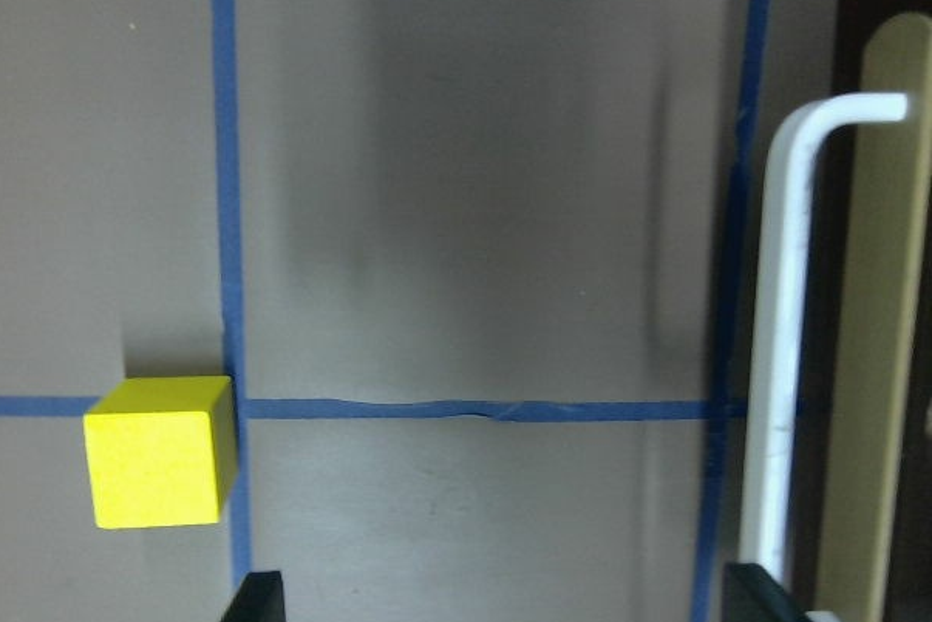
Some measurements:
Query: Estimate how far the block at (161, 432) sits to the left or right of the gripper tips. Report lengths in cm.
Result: left 12.9 centimetres
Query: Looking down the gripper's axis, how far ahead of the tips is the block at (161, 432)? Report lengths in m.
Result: 0.138 metres
